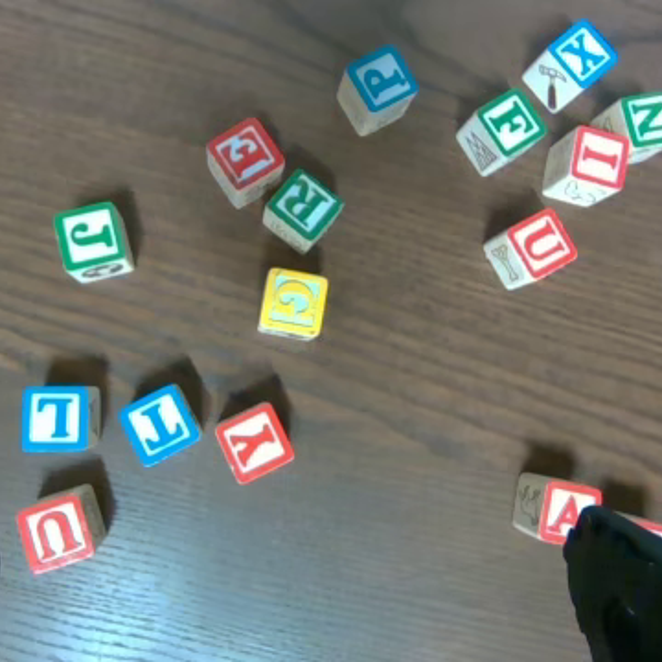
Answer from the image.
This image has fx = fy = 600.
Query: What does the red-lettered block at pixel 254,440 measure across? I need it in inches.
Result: I'd say 1.2 in.
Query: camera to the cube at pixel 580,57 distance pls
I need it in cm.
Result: The cube at pixel 580,57 sits about 31.9 cm away.
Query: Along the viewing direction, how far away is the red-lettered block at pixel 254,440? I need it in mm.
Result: 286 mm or so.
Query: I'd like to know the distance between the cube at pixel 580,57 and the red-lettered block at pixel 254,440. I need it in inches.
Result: It comes to 10.5 in.
